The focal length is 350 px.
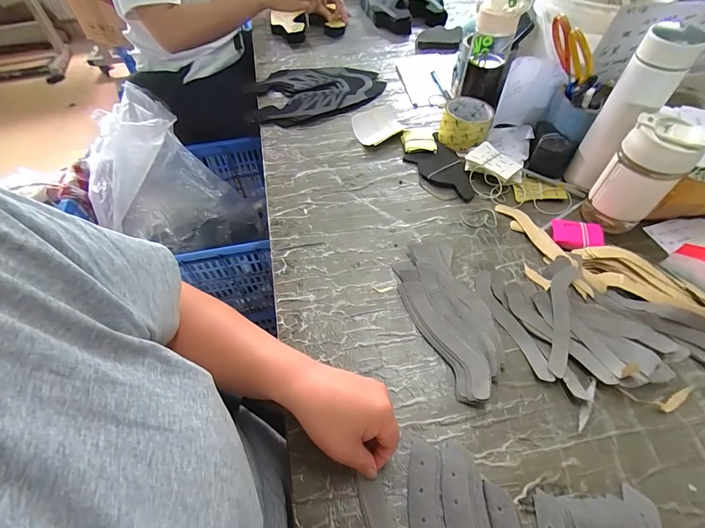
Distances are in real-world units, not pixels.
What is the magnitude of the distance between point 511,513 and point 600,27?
2.278 feet

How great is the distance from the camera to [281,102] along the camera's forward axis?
2.510 ft

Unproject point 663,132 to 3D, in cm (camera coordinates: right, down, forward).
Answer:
(37.9, -16.0, 42.6)

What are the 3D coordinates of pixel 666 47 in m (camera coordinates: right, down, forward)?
(0.372, -0.257, 0.415)

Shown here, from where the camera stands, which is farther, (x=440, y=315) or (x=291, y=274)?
(x=291, y=274)

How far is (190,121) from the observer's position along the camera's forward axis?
0.996 metres

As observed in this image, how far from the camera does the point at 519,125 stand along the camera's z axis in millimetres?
658

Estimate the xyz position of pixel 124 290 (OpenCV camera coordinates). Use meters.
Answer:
(-0.173, 0.020, 0.267)

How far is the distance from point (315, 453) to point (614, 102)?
58.7 cm

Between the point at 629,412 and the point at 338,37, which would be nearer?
the point at 629,412

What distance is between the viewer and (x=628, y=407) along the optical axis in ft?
1.265

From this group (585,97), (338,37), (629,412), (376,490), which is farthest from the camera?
(338,37)

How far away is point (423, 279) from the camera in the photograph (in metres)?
0.467

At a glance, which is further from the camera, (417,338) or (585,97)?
(585,97)

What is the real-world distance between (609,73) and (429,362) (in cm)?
58.4

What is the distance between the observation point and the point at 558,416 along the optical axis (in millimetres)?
382

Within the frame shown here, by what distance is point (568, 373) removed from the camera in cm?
40.2

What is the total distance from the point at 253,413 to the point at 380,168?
0.445 meters

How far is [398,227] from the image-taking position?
0.548m

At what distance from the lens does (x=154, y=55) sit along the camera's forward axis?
0.971 m

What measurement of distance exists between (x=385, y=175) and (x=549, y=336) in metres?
0.359

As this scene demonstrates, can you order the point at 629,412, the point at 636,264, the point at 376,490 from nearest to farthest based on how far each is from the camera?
the point at 376,490, the point at 629,412, the point at 636,264

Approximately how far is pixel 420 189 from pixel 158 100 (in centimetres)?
77.6
